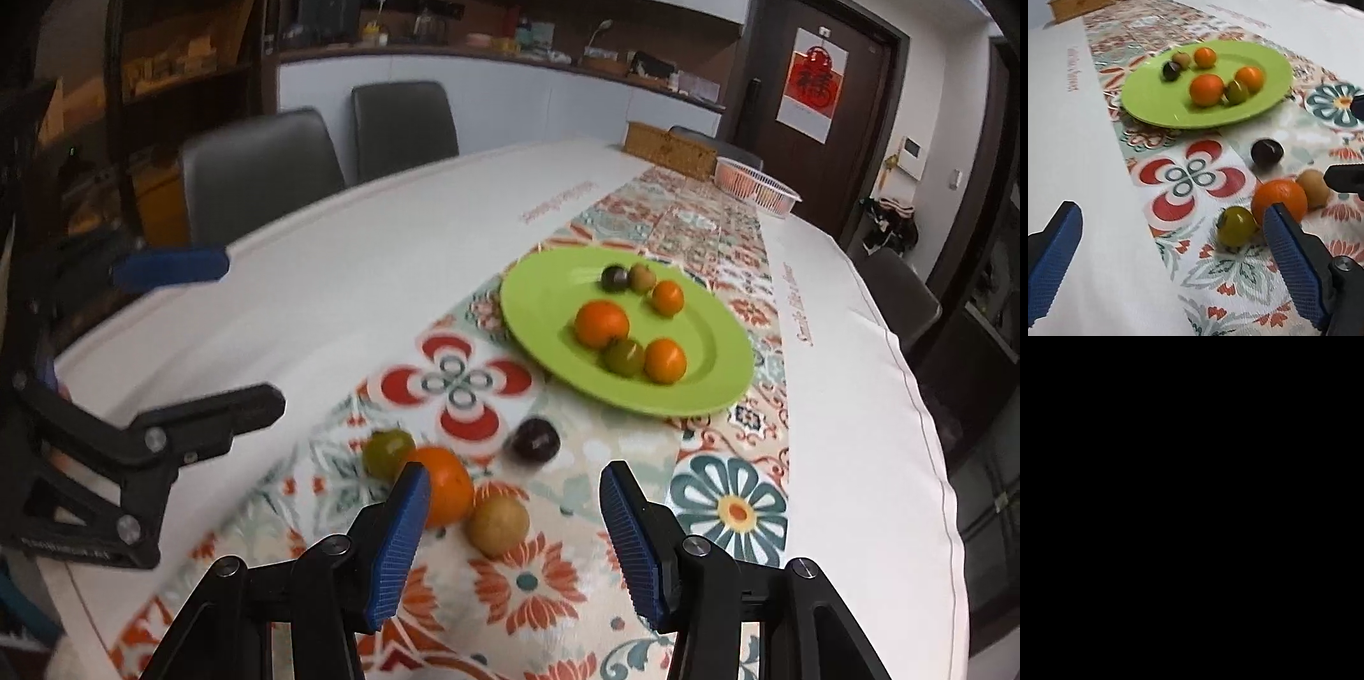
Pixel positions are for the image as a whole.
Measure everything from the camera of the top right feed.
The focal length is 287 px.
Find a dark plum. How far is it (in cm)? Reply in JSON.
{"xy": [1267, 152], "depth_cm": 23.0}
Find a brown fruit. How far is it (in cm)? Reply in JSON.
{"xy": [1316, 186], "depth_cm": 18.7}
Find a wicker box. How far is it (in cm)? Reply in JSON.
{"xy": [1083, 0], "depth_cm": 99.0}
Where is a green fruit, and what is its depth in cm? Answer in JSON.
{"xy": [1236, 226], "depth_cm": 17.9}
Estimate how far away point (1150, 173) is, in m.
0.27
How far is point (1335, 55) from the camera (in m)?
0.38
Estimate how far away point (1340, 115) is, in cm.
27.0
